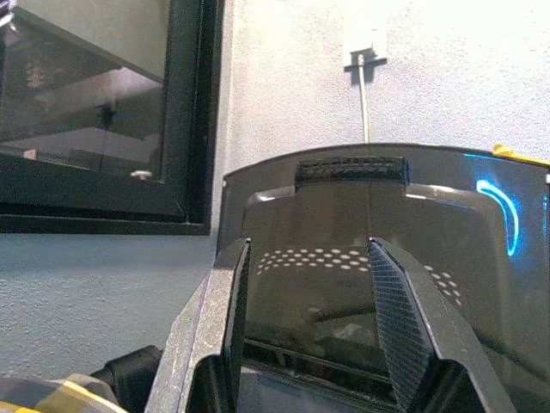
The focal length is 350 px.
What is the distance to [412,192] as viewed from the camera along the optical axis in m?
0.39

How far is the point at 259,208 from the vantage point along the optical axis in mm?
497

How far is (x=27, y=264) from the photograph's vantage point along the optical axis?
1.470 ft

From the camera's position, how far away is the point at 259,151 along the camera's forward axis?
2.359 ft

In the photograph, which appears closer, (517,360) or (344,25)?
(517,360)

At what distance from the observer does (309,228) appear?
45.1 cm

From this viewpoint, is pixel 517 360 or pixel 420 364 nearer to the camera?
pixel 420 364

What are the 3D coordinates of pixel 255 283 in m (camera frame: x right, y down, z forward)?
(-0.027, 0.116, 0.496)

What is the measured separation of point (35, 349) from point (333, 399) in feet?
1.25

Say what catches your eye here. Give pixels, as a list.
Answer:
- raised washer lid [379,232]

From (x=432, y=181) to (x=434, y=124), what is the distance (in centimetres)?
21.6

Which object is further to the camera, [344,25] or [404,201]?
[344,25]

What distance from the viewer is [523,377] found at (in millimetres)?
333

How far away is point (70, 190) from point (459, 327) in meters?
0.55

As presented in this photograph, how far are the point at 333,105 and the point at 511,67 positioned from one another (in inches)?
10.75

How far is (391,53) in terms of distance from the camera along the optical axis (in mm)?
593

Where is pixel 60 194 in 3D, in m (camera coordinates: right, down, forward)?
(-0.306, -0.009, 0.496)

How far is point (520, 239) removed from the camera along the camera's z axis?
0.34 metres
